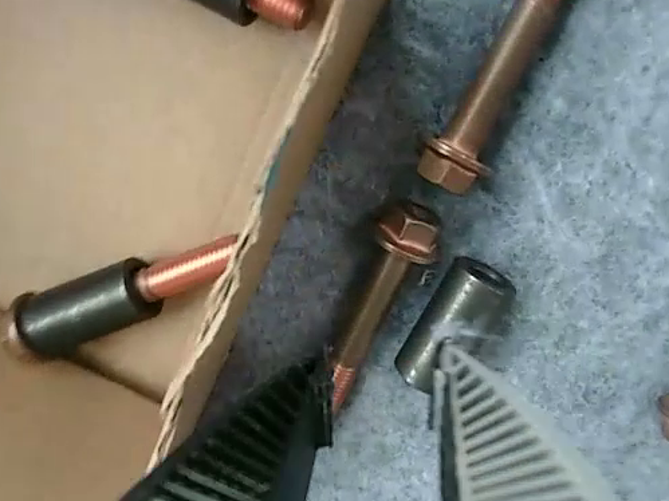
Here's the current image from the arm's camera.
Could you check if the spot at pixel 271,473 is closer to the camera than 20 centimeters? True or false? true
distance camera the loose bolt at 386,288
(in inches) 6.2 inches
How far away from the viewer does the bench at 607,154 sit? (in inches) 5.7 inches
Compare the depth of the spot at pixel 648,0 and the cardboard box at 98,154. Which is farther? the cardboard box at 98,154
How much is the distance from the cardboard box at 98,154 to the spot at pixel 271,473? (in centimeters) 11.2 centimeters
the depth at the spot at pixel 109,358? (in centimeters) 18.7 centimeters
